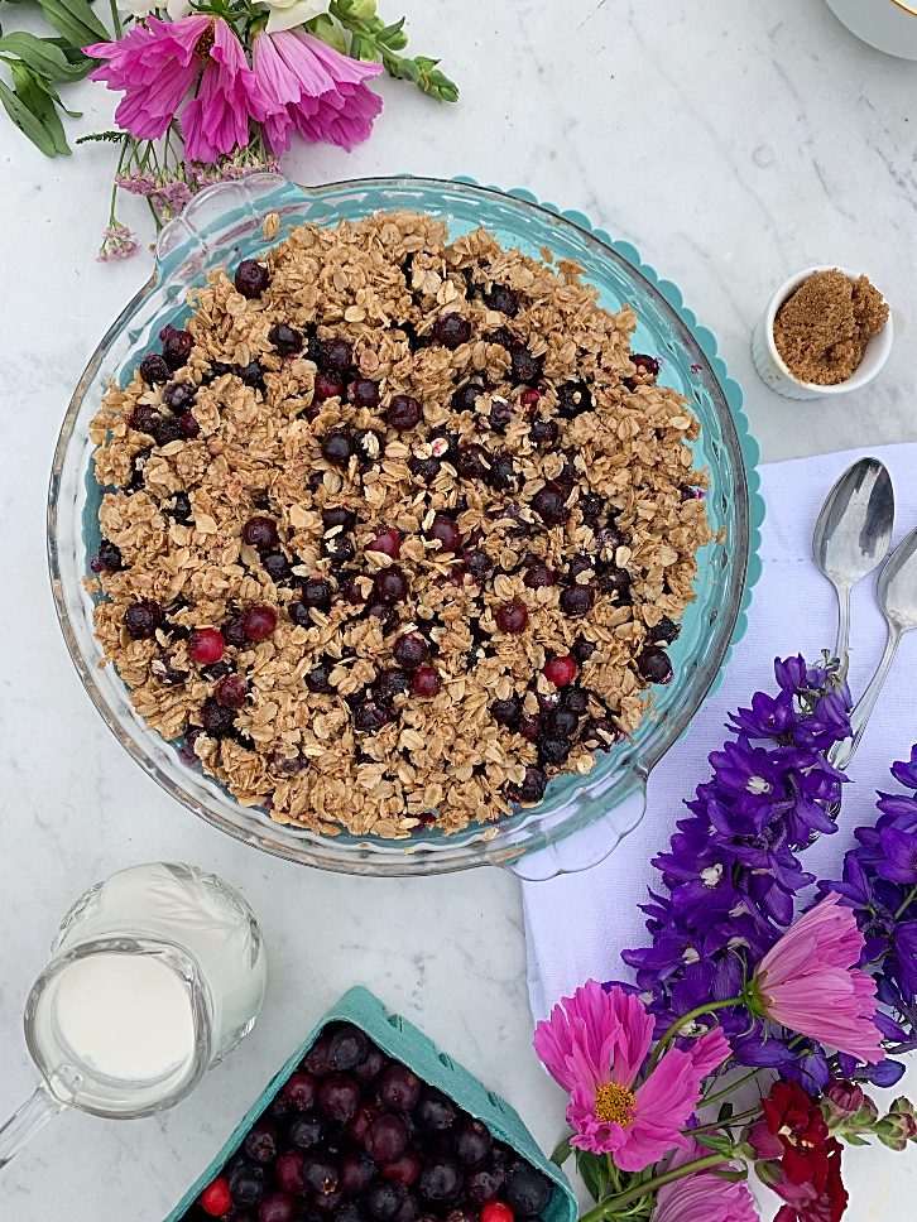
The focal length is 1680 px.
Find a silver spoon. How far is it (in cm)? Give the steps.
Pixel: (853, 534)
Opposite edges: (835, 655), (868, 458)
Size in the image = √((868 - 835)² + (655 - 458)²) = 200 px
Real size ≈ 7.6 cm
Distance = focal length · real size / size in the image = 1680 · 7.6 / 200 = 63.8 cm
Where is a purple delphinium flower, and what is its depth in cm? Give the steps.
Pixel: (747, 865)
Opposite edges: (697, 1032), (800, 657)
Size in the image = √((800 - 697)² + (1032 - 657)²) = 389 px
Real size ≈ 14.0 cm
Distance = focal length · real size / size in the image = 1680 · 14.0 / 389 = 60.5 cm
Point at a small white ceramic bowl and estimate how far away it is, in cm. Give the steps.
Pixel: (778, 366)
Opposite edges: (752, 337), (886, 360)
Size in the image = √((886 - 752)² + (360 - 337)²) = 136 px
Real size ≈ 5.1 cm
Distance = focal length · real size / size in the image = 1680 · 5.1 / 136 = 63.0 cm
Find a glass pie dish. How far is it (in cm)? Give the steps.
Pixel: (720, 563)
Opposite edges: (185, 215), (644, 800)
Size in the image = √((644 - 185)² + (800 - 215)²) = 744 px
Real size ≈ 26.7 cm
Distance = focal length · real size / size in the image = 1680 · 26.7 / 744 = 60.3 cm
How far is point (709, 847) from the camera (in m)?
0.604
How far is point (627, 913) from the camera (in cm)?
64.8
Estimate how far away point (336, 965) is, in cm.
65.9
